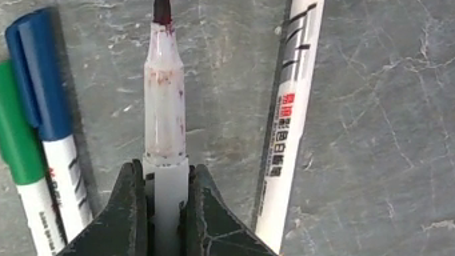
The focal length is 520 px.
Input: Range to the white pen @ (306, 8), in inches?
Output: 6.5 in
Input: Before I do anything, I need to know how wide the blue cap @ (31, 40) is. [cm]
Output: 1.3 cm
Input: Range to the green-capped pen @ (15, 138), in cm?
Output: 17.0 cm
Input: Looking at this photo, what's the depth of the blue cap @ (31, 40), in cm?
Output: 16.1 cm
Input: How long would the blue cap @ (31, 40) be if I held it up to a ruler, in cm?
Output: 4.1 cm
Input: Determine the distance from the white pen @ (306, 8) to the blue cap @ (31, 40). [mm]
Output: 86 mm
